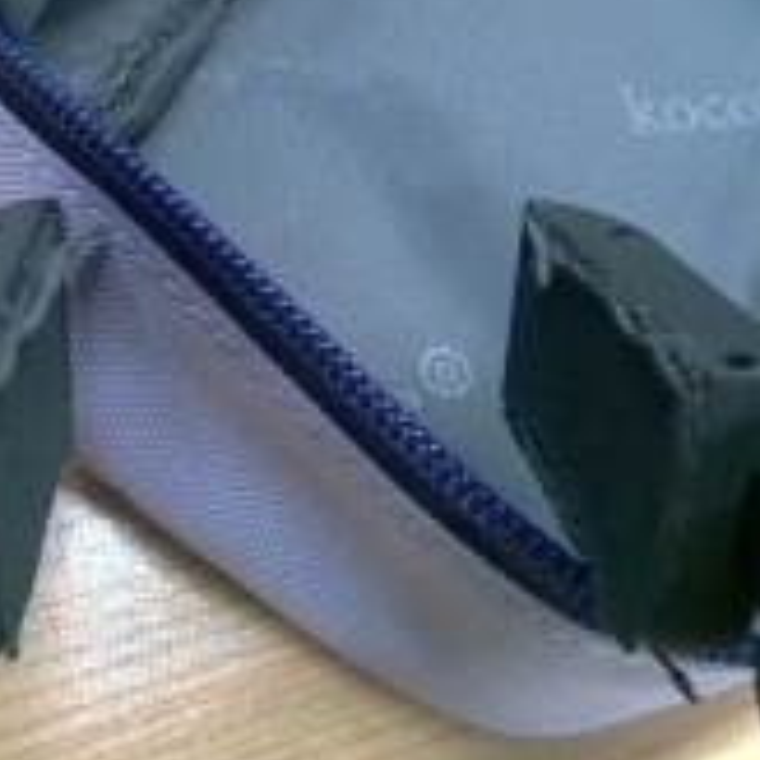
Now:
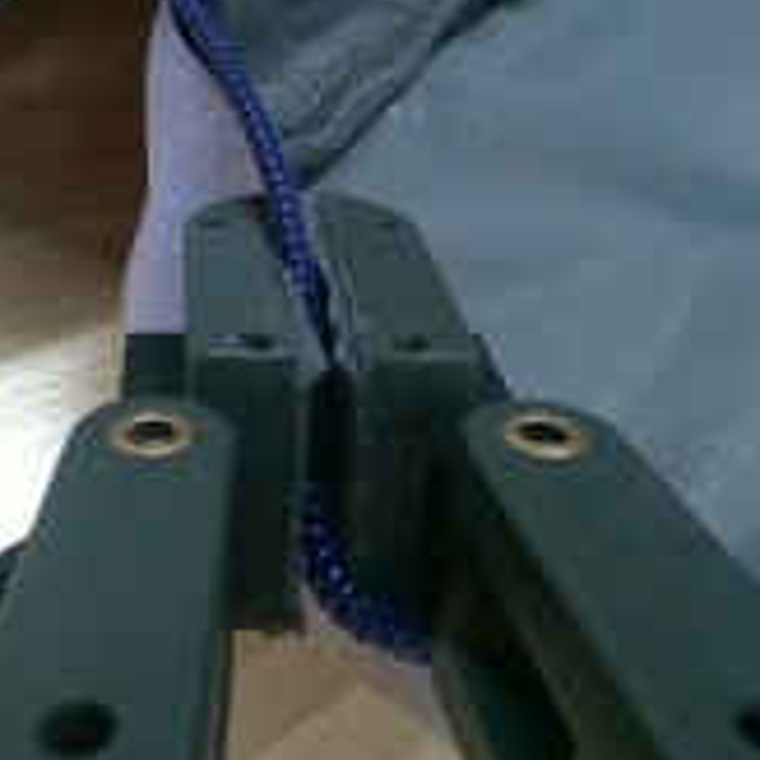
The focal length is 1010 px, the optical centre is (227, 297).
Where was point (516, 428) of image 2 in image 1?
on the gripper
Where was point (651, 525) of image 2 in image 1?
on the gripper
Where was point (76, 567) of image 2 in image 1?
on the gripper
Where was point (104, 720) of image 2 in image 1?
on the gripper
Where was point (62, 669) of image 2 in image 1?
on the gripper
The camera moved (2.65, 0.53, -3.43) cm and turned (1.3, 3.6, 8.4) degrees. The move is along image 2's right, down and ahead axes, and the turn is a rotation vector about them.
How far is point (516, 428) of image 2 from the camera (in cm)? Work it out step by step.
In image 1: it moves with the camera, so can't triangulate
Depth by eye ≈ 7.8 cm
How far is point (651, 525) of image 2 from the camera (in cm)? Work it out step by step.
In image 1: it moves with the camera, so can't triangulate
Depth by eye ≈ 6.7 cm
